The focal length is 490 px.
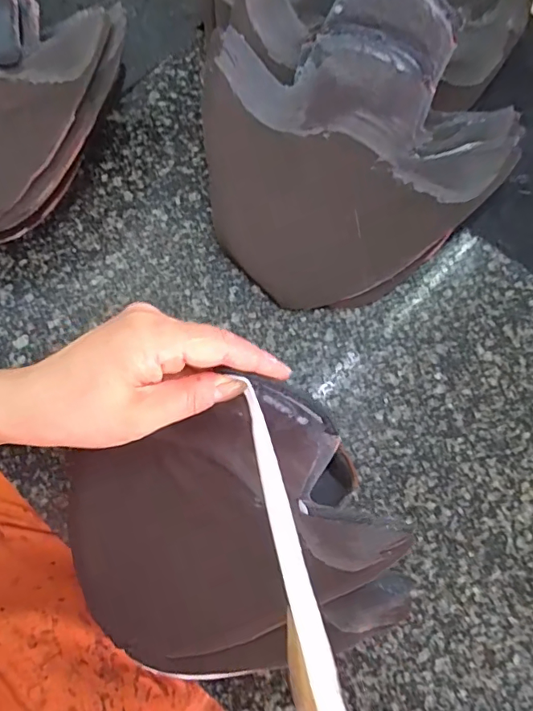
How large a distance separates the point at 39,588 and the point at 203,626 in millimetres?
164

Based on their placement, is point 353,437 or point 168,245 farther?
point 168,245

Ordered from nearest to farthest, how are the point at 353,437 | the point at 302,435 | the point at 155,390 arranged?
the point at 155,390, the point at 302,435, the point at 353,437

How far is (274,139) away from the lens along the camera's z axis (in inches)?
14.45

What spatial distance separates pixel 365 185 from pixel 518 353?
15.5 centimetres

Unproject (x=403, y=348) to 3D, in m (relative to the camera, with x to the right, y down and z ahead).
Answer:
(0.091, -0.001, 0.344)

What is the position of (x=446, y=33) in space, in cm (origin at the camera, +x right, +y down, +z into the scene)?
(12.1, -21.9, 38.0)

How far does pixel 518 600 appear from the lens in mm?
293

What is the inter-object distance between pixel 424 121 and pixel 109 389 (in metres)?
0.296

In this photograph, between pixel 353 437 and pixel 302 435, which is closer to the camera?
pixel 302 435

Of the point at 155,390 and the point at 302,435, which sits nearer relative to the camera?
the point at 155,390

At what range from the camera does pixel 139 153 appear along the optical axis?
0.391m

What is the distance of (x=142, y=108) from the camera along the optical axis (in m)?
0.405

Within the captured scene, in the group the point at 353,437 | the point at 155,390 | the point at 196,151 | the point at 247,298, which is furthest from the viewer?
the point at 196,151

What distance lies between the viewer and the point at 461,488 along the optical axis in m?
0.314

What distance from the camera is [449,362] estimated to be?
1.122ft

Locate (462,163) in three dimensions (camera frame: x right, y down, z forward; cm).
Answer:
(13.2, -12.8, 36.8)

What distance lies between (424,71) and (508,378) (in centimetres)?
21.9

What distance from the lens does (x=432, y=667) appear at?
0.915 ft

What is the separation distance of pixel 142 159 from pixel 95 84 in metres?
0.058

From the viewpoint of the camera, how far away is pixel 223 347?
241 mm

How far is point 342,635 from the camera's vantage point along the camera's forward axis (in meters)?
0.277

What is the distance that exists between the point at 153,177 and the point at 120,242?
59 mm
